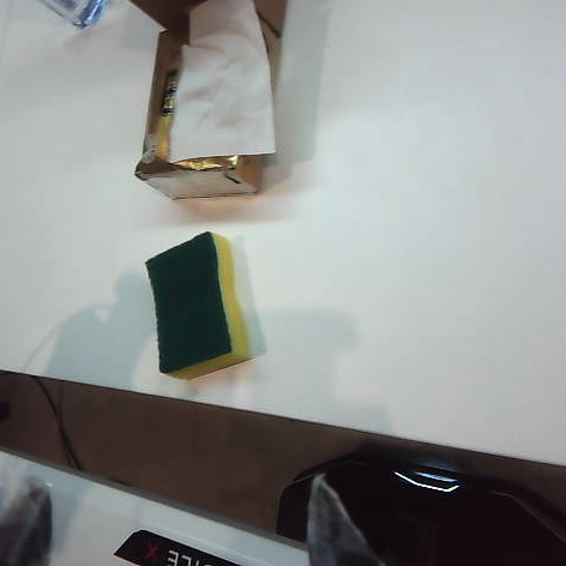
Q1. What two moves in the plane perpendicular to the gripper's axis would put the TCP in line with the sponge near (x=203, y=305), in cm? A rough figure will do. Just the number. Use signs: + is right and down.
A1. -2, 16

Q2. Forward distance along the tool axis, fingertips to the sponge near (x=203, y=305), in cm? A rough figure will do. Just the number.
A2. 29

